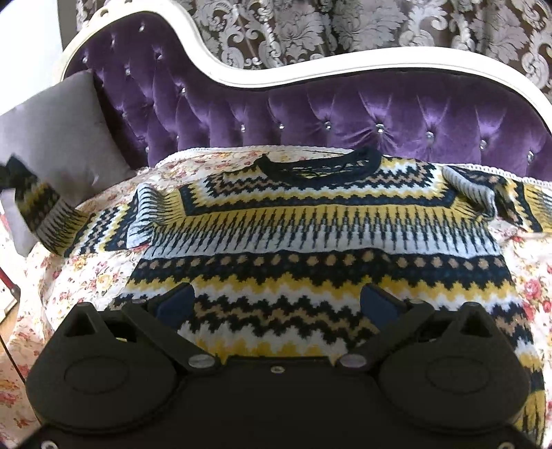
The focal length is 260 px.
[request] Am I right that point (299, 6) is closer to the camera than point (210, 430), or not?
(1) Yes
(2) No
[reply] 2
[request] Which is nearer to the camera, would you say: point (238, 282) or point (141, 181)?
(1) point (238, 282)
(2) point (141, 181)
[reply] 1
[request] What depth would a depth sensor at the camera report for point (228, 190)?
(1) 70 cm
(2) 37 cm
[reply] 2
